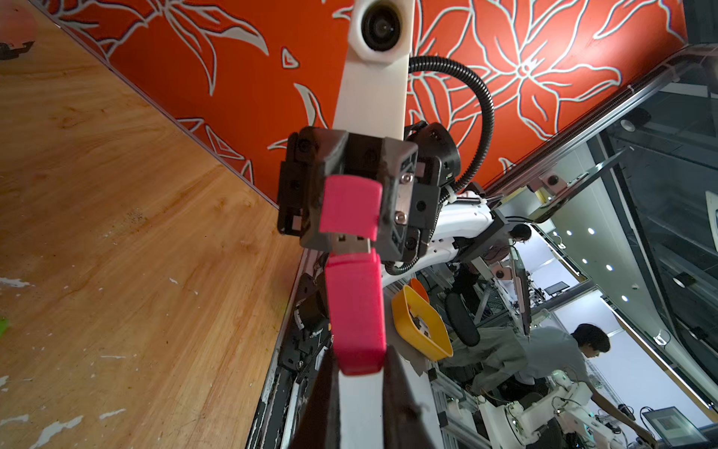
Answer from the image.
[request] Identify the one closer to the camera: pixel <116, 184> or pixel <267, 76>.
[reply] pixel <116, 184>
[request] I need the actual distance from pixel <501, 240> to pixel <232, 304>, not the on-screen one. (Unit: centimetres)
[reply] 46.4
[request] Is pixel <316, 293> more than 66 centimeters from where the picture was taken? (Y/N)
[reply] N
